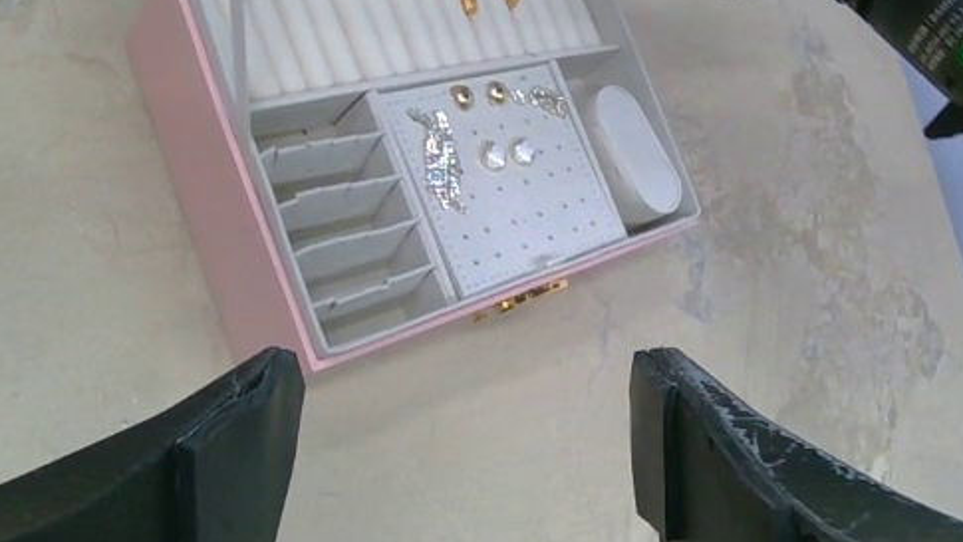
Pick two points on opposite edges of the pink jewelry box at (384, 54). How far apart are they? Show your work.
Actual size ≈ 24.8 cm
Opposite edges: (130, 54), (636, 54)
Size in pixels = 636 - 130 = 506 px
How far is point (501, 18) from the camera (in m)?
0.429
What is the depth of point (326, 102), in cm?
34.9
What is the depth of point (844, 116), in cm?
71.4
